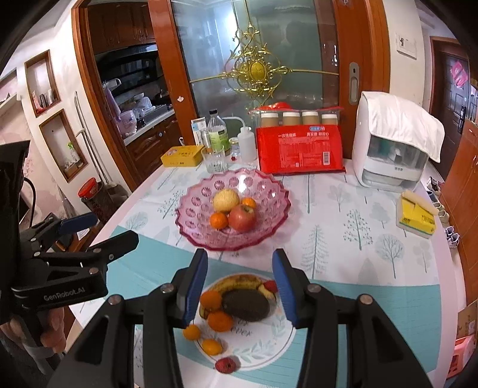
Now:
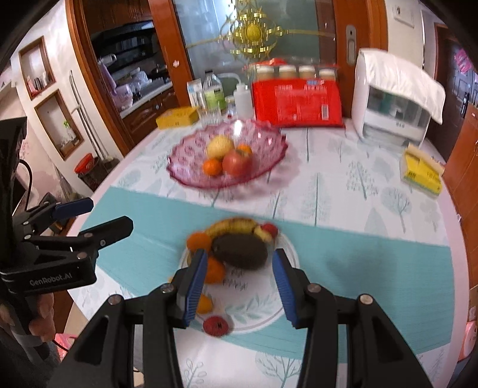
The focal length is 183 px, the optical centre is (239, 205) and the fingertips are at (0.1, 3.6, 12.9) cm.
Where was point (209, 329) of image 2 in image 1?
[220, 368]
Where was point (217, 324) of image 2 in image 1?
[227, 365]
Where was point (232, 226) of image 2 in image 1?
[239, 283]
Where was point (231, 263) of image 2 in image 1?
[238, 316]
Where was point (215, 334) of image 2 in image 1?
[225, 372]
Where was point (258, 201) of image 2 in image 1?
[262, 257]
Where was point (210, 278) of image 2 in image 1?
[220, 327]
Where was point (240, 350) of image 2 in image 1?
[246, 383]
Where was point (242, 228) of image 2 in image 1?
[248, 285]
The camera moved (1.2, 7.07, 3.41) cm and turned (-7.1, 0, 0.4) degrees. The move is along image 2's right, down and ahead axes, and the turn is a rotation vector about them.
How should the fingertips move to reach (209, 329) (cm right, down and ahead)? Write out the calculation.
Match in image 1: (220, 368)
Lens distortion: significant, but it mostly cancels in the depth
Corrected for the turn = (220, 368) rotated by (7.1, 0, -0.4) degrees = (223, 331)
Parallax in x = 223 - 209 = 14 px
Pixels from centre = 223 - 239 = -16 px
Depth = (focal length · move right - pixels from centre · move ahead) / parallax = (183 · 1.2 - (-16) · 3.41) / 14 = (219.6 - (-54.56)) / 14 = 274.16 / 14 = 19.6 cm
Right of the camera ≈ -4.0 cm
Down from the camera ≈ 16.2 cm
From the fingertips = (right, down, depth) - fingertips = (-4.0, 16.2, 19.6) - (0.1, 3.6, 12.9) = (-4.1, 12.6, 6.7) cm
Between the fingers? no
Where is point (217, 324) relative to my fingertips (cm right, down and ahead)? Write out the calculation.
Match in image 1: (227, 365)
Lens distortion: significant, but it mostly cancels in the depth
Corrected for the turn = (227, 365) rotated by (7.1, 0, -0.4) degrees = (229, 329)
Parallax in x = 229 - 217 = 12 px
Pixels from centre = 229 - 239 = -10 px
Depth = (focal length · move right - pixels from centre · move ahead) / parallax = (183 · 1.2 - (-10) · 3.41) / 12 = (219.6 - (-34.1)) / 12 = 253.7 / 12 = 21.1 cm
Right of the camera ≈ -3.0 cm
Down from the camera ≈ 16.4 cm
From the fingertips = (right, down, depth) - fingertips = (-3.0, 16.4, 21.1) - (0.1, 3.6, 12.9) = (-3.1, 12.8, 8.2) cm
Between the fingers? no
